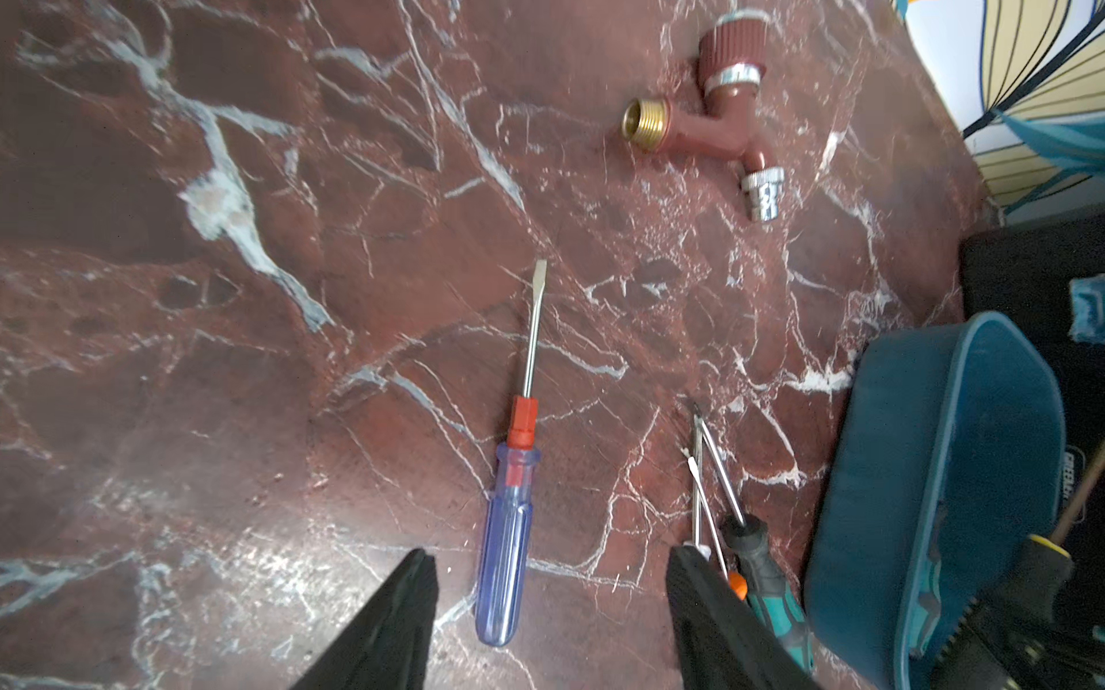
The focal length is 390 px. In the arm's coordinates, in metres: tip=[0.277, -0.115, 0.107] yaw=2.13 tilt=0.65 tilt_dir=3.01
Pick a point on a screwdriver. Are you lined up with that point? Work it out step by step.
Screwdriver: pixel (512, 509)
Where the gripper would land, going straight down: (461, 461)
Error right in the picture ≈ 0.019 m
Error up in the picture ≈ -0.018 m
Picture right, in the arm's axes = (cos(yaw), sin(yaw)) = (cos(2.13), sin(2.13)) = (-0.531, 0.848)
Picture up, in the arm's axes = (-sin(yaw), cos(yaw)) = (-0.848, -0.531)
Move = error right × picture right + error up × picture up = 0.019 × (-0.531, 0.848) + (-0.018) × (-0.848, -0.531) = (0.005, 0.026) m
Target = tip + move = (0.277, -0.115) + (0.005, 0.026) = (0.282, -0.089) m
Length of the move = √(0.005² + 0.026²) = 0.026 m
Lined up (within 0.02 m)? 0.026 ≥ 0.02, so no
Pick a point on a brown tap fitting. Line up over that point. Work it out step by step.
Brown tap fitting: pixel (723, 135)
Where the gripper would land, going straight down: (461, 461)
Error right in the picture ≈ 0.143 m
Error up in the picture ≈ 0.164 m
Picture right, in the arm's axes = (cos(yaw), sin(yaw)) = (cos(2.13), sin(2.13)) = (-0.531, 0.848)
Picture up, in the arm's axes = (-sin(yaw), cos(yaw)) = (-0.848, -0.531)
Move = error right × picture right + error up × picture up = 0.143 × (-0.531, 0.848) + 0.164 × (-0.848, -0.531) = (-0.215, 0.034) m
Target = tip + move = (0.277, -0.115) + (-0.215, 0.034) = (0.062, -0.081) m
Length of the move = √((-0.215)² + 0.034²) = 0.218 m
Already lined up (within 0.02 m)? 0.218 ≥ 0.02, so no
